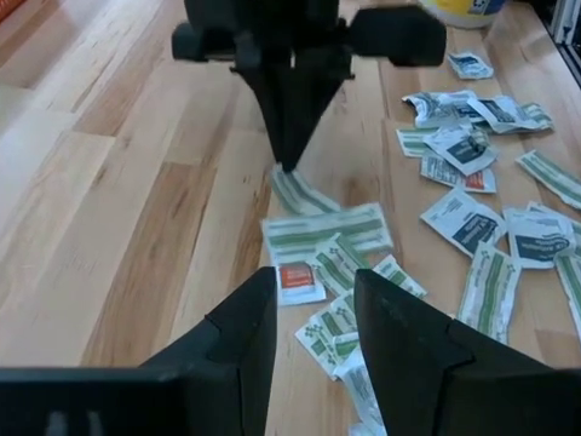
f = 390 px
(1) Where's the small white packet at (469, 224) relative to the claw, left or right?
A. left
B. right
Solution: B
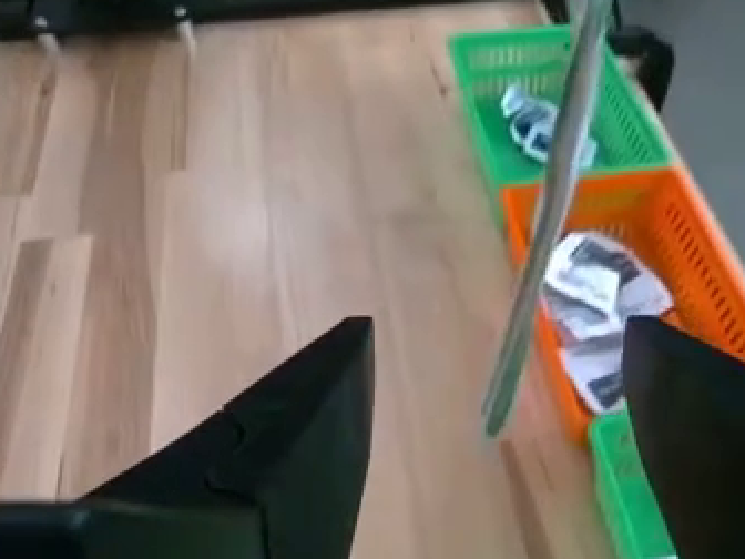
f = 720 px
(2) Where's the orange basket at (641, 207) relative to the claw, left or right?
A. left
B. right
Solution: B
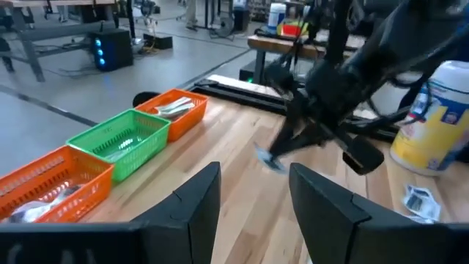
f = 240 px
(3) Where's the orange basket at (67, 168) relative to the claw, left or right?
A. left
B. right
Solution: A
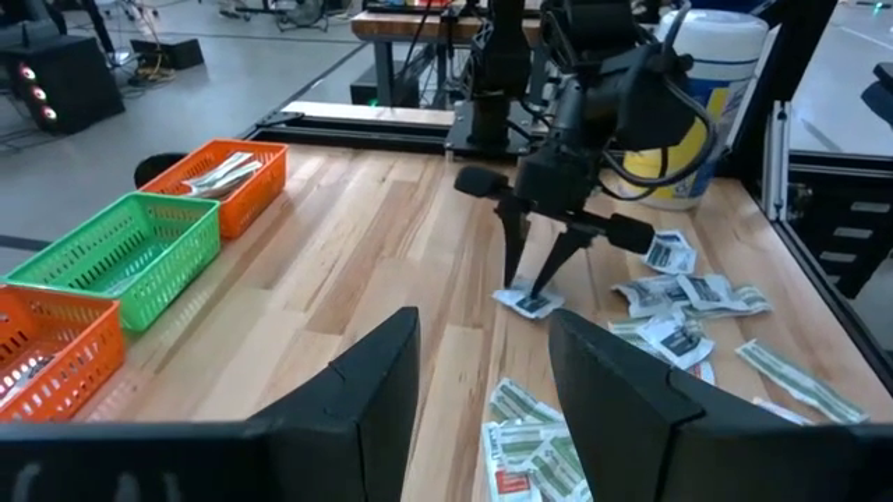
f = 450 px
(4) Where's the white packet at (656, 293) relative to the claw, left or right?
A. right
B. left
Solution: A
